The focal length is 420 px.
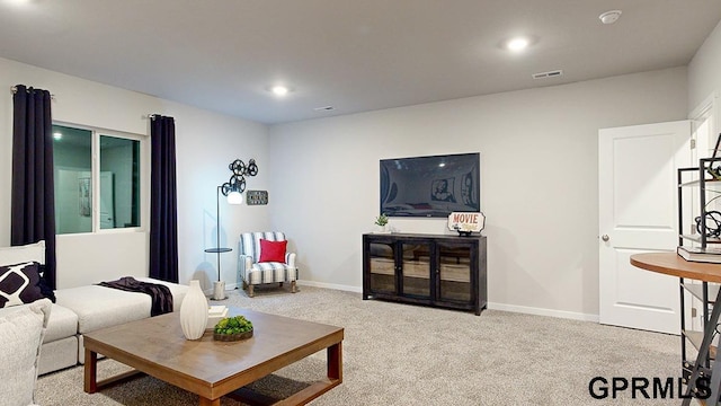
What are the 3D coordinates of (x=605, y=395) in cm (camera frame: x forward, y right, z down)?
(263, 153, 120)

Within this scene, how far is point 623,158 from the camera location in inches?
161

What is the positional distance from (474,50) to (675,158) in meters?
2.12

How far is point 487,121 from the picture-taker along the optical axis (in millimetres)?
4973

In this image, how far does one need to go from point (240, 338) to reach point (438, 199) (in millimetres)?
3320

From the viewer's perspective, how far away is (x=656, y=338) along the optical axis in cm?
373

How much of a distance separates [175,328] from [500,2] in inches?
119

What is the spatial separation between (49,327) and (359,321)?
261 cm

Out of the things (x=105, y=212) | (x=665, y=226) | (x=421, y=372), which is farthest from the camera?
(x=105, y=212)

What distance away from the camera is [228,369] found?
6.98 ft

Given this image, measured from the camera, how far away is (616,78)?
4270 millimetres

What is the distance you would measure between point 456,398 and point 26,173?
4.09 metres

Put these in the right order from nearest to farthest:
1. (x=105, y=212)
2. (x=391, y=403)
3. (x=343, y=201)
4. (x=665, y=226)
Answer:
(x=391, y=403), (x=665, y=226), (x=105, y=212), (x=343, y=201)

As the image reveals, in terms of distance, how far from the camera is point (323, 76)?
4246 mm

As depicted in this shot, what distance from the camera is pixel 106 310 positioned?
11.1ft

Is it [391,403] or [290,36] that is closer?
[391,403]

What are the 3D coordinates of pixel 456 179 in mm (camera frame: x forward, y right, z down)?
(5156, 1179, -283)

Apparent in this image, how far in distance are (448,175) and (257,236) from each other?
2875 mm

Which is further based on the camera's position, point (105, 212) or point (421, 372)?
point (105, 212)

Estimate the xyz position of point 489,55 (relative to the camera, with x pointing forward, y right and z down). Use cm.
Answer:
(369, 113, -129)

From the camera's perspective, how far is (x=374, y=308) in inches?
193

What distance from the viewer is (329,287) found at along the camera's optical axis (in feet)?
20.2

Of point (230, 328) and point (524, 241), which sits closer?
point (230, 328)
